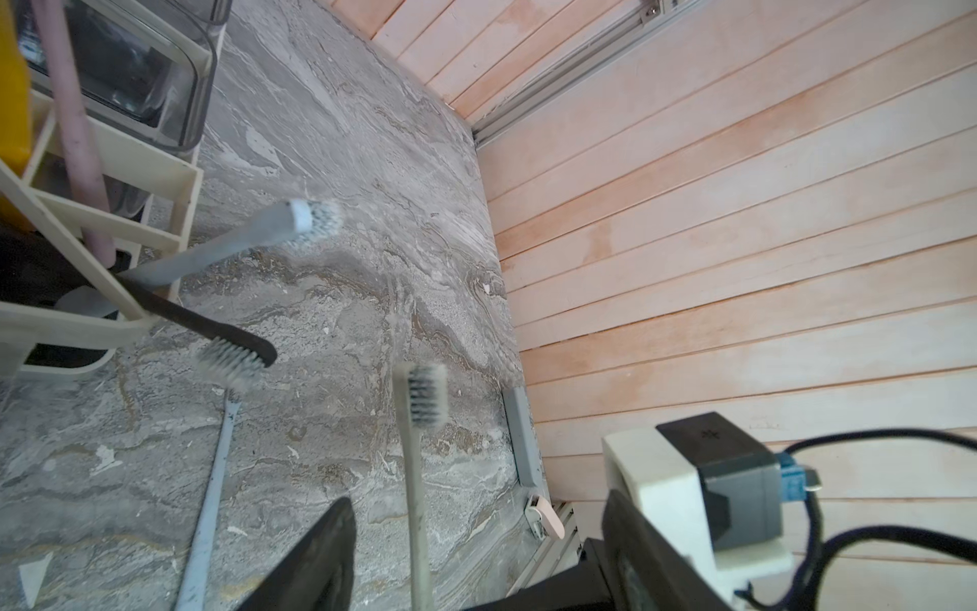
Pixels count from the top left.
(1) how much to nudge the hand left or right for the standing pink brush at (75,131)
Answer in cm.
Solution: Close to 14.6 centimeters to the left.
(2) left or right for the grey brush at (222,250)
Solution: Left!
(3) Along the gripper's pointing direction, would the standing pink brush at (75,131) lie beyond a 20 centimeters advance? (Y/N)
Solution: N
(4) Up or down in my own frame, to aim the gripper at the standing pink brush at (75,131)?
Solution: It's up in the gripper's frame.
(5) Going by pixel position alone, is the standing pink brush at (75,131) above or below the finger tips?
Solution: In the image, the standing pink brush at (75,131) is above the finger tips.
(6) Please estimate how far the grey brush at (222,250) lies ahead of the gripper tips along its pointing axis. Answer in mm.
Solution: I'd say 46 millimeters.
